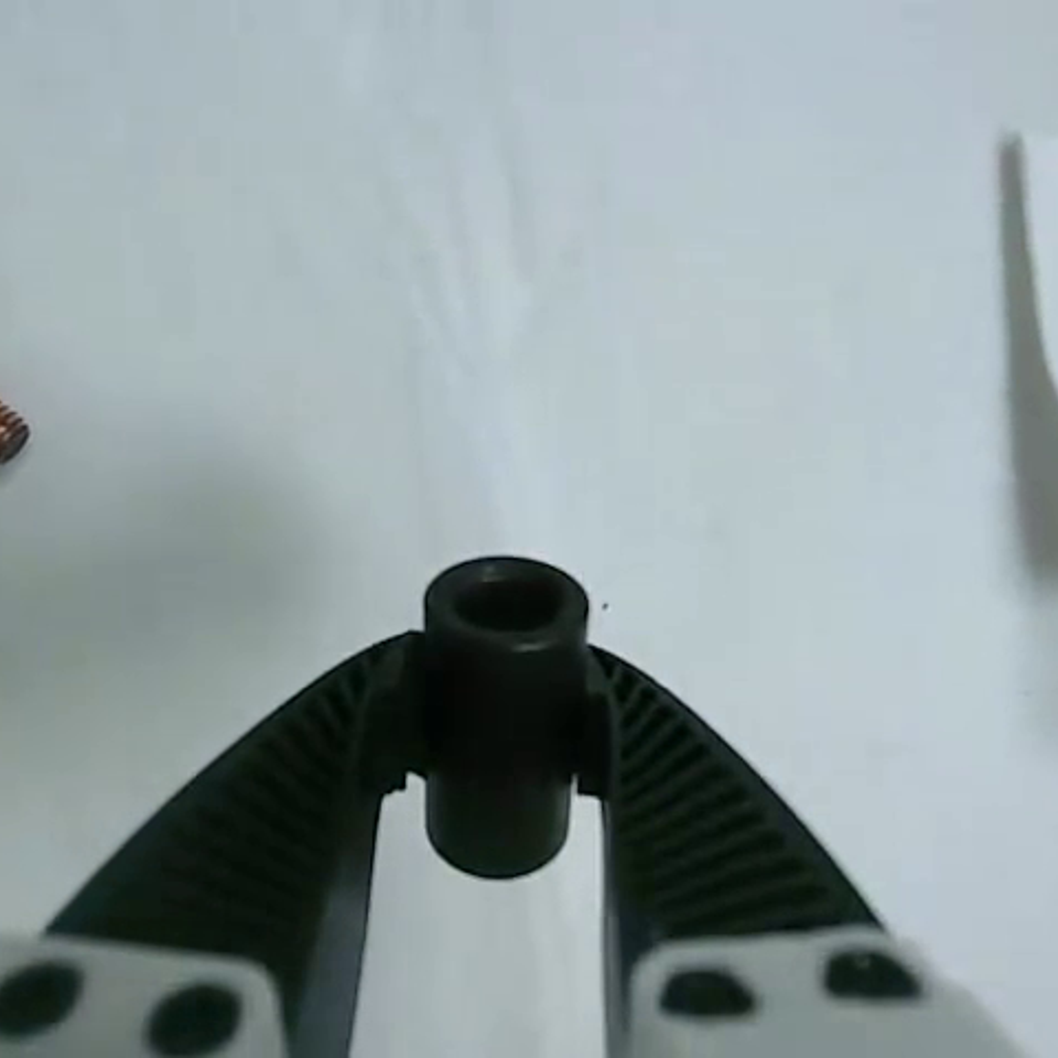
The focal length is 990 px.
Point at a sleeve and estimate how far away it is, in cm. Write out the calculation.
Pixel: (505, 739)
Edge pixels: (507, 878), (511, 559)
Apparent size = sqrt((511 - 507)^2 + (878 - 559)^2) = 319 px
Physical size: about 4.1 cm
Distance from the camera = focal length * physical size / apparent size = 990 * 4.1 / 319 = 12.7 cm
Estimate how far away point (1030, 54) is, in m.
0.198
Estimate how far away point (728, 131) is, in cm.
19.1
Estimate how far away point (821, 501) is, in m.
0.194
